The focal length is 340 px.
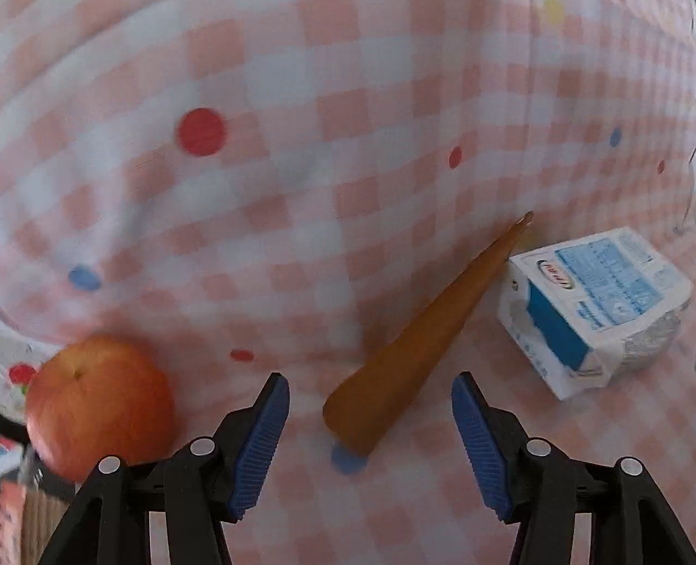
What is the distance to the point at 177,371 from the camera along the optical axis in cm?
15.7

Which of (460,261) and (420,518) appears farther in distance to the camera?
(460,261)

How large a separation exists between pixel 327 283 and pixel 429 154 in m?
0.063

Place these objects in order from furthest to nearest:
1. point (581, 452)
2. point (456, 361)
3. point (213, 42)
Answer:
1. point (456, 361)
2. point (581, 452)
3. point (213, 42)

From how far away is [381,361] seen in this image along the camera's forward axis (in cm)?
13.1

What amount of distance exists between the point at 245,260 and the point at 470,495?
0.122 metres

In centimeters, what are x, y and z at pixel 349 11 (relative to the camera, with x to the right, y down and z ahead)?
(-0.1, -7.4, 7.1)

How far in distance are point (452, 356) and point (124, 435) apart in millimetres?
158

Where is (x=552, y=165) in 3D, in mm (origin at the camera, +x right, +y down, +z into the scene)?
(108, -64, 149)

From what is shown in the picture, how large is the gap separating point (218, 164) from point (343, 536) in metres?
0.135

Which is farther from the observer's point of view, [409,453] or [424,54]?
[409,453]

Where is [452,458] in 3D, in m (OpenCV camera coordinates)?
(0.041, 0.070, 0.117)

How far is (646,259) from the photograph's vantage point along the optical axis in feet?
0.455

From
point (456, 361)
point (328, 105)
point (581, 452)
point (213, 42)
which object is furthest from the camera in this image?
point (456, 361)

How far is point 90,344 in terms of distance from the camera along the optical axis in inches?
4.87

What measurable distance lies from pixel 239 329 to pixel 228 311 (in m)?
0.013

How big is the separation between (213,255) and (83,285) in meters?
0.060

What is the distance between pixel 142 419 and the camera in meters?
0.119

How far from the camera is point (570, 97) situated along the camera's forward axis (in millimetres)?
121

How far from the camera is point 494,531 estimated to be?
8.9cm

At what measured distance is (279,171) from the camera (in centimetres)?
9.9

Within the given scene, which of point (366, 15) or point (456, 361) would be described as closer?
point (366, 15)

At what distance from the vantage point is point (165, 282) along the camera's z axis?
0.119 meters
